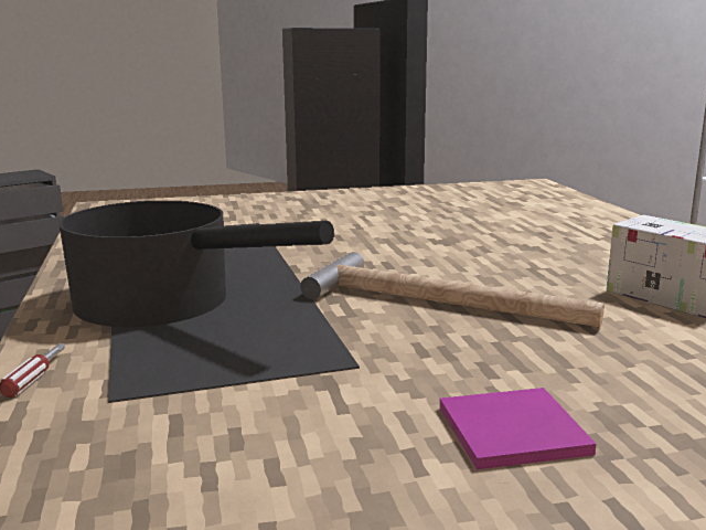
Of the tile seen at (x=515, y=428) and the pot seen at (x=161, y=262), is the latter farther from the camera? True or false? True
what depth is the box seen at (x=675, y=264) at It's 78.4 cm away.
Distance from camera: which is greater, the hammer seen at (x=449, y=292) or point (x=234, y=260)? Point (x=234, y=260) is further.
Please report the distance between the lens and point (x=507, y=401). Approximately 58.2 cm.
